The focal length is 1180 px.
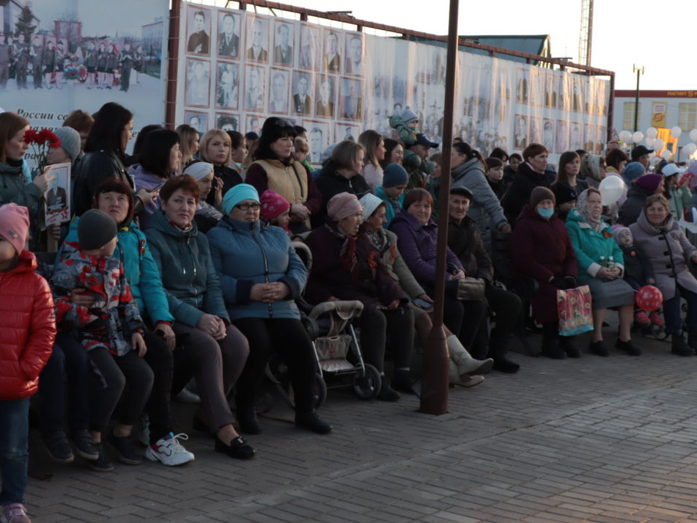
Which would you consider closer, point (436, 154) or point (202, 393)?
point (202, 393)

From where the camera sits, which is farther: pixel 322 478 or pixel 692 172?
pixel 692 172

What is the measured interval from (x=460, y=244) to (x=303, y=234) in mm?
1965

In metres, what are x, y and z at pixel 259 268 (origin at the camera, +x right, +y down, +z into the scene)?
(-0.61, 0.04, 8.07)

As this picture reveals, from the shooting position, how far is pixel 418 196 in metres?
10.5

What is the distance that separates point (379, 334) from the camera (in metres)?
9.21

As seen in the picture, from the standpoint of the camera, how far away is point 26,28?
1342 cm

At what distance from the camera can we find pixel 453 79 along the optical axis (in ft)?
28.8

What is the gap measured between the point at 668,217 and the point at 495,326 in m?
2.92

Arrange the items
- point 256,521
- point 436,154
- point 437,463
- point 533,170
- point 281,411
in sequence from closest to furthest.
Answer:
point 256,521 < point 437,463 < point 281,411 < point 533,170 < point 436,154

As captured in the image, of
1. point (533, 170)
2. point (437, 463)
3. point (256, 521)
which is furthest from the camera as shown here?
point (533, 170)

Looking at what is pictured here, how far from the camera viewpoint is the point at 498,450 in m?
7.80

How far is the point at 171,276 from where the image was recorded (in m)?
7.51

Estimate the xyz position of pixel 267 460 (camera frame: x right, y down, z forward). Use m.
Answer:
(-0.50, 1.22, 7.31)

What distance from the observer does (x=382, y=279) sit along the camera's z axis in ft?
30.9

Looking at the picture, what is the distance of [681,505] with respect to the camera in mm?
6650

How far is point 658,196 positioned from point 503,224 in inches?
73.3

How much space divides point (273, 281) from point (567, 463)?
2.30 m

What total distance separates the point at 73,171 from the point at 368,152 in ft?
13.6

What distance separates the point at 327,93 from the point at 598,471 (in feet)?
31.4

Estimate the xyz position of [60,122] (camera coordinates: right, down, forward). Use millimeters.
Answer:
(-3304, -1596, 13387)

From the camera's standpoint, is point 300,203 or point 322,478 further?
point 300,203

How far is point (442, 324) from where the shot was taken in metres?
8.79
